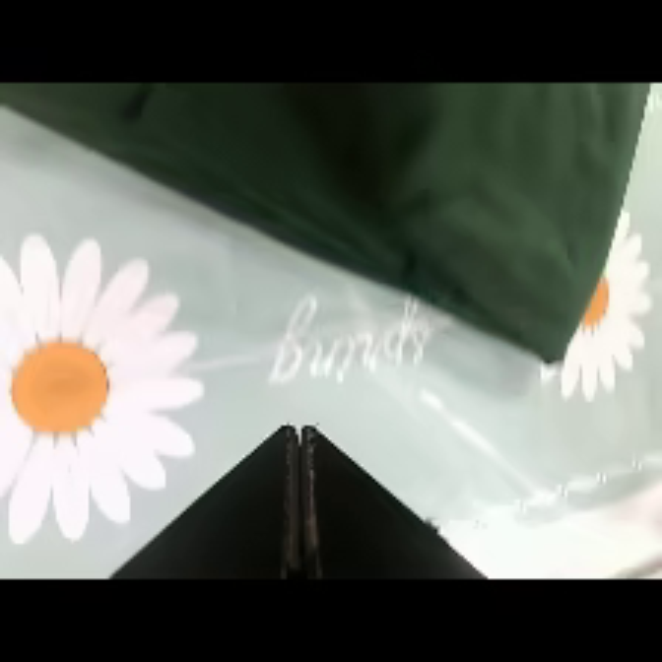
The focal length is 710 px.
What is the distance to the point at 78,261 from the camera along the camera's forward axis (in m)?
0.287

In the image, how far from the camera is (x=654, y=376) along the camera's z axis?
1.543 ft

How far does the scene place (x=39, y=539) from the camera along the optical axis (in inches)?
11.19

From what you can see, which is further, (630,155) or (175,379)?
(630,155)

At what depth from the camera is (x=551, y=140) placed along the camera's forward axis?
0.413 metres

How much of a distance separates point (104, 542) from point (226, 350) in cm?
9.6

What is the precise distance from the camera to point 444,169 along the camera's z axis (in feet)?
1.229

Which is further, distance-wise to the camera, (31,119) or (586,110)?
(586,110)

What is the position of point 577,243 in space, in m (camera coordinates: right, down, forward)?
(0.162, -0.060, 0.428)

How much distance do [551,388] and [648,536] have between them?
5.47 inches

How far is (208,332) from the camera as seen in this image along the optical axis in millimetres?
316

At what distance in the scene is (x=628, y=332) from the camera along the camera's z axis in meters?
0.456

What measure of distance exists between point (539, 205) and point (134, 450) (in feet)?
0.877

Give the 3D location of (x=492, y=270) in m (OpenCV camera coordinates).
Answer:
(0.102, -0.040, 0.394)

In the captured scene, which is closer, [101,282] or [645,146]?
[101,282]

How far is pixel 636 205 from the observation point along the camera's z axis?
45.5 centimetres

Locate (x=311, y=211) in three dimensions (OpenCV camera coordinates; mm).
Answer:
(2, -63, 339)

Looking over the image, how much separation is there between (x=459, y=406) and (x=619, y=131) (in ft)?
0.662

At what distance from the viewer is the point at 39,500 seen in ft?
0.931

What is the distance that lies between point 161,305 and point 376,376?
11.8 cm
